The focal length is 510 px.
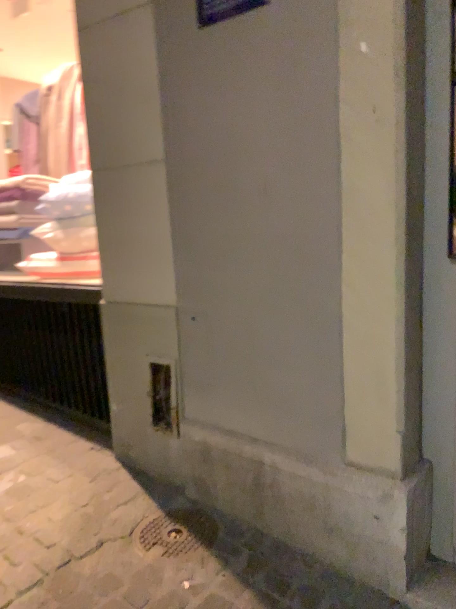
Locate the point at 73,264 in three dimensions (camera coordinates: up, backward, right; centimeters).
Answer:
(18, -270, -81)

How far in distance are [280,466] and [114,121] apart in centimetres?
140

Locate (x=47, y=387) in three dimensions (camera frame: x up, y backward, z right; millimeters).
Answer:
(-485, -2748, -969)

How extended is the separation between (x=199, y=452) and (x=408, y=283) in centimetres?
100

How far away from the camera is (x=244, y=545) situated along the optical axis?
1686 mm

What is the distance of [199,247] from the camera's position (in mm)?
1801

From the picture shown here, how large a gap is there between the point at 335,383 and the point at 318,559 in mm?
581

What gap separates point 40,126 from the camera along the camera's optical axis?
343 cm

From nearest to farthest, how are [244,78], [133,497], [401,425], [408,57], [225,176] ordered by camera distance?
[408,57]
[401,425]
[244,78]
[225,176]
[133,497]

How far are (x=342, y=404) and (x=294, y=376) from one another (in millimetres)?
175

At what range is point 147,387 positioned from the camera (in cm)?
207

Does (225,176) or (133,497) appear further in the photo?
(133,497)

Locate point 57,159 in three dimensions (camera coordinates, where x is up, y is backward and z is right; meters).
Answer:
(0.90, -3.31, -1.10)

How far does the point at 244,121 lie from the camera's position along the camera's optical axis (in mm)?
1605

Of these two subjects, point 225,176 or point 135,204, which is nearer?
point 225,176

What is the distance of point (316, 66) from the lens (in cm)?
143

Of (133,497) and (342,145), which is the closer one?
(342,145)

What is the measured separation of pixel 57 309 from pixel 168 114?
1.27 metres

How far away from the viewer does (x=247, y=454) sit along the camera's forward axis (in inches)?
68.9

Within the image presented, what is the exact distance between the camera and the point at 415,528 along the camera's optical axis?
1.56 metres

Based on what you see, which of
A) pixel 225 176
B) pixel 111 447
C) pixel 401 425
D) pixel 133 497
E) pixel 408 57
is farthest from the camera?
pixel 111 447

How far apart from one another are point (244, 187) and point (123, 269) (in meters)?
0.67

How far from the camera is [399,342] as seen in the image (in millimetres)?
1440
